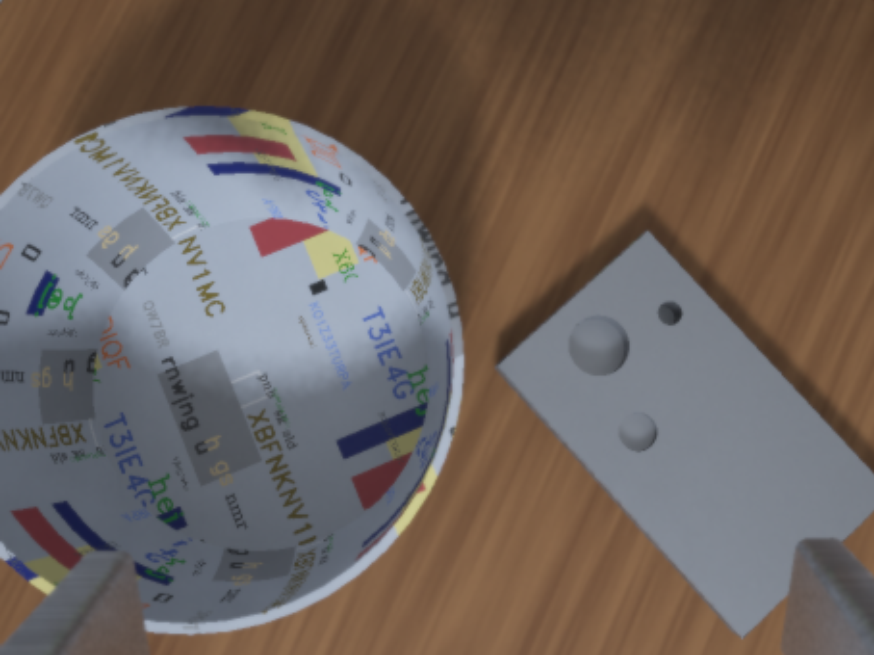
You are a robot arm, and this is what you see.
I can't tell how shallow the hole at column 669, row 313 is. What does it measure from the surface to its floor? 0.8 cm
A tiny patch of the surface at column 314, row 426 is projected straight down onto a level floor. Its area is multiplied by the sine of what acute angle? 90°
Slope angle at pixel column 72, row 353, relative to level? 73°
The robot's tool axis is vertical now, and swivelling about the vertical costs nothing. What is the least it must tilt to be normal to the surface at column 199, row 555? 72°
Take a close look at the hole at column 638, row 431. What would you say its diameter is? 1.0 cm
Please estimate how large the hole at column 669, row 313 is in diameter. 0.6 cm
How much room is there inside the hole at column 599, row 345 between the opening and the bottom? 0.7 cm
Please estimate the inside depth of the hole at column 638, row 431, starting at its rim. 0.3 cm
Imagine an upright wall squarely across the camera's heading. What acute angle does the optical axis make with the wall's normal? 81°
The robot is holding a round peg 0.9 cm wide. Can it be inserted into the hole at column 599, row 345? Yes
